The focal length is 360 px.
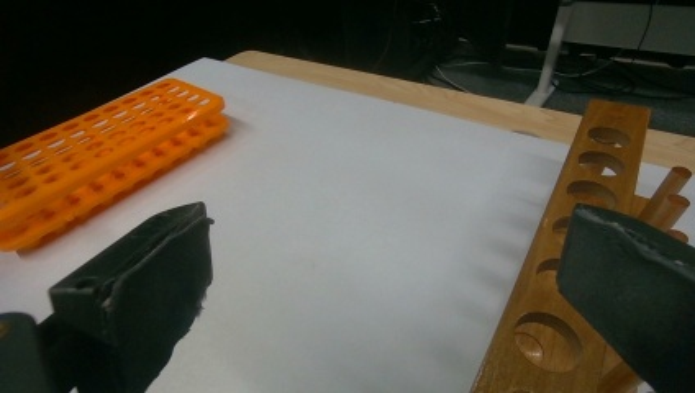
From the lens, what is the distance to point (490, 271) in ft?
0.827

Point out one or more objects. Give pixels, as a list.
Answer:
- wooden peg rack [554, 246]

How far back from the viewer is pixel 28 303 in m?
0.274

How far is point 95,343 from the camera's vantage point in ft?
0.174

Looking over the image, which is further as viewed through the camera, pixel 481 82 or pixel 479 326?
pixel 481 82

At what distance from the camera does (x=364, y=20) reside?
150.0 cm

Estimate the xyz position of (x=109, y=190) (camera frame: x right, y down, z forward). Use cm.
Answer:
(-22.9, -0.5, 34.1)

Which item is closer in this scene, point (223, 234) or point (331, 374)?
point (331, 374)

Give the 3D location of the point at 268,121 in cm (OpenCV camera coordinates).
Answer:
(-9.8, -9.2, 44.3)

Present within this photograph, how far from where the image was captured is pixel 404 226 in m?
0.292

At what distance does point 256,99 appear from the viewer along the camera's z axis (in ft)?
1.616

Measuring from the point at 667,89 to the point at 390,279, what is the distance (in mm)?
1940

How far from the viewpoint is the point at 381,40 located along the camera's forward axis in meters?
1.535

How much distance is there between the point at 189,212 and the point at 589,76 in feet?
6.850

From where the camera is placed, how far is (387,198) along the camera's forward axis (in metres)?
0.318

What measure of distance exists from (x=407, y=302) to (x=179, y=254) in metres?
0.196

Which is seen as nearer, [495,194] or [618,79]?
[495,194]

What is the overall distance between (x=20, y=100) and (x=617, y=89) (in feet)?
7.036
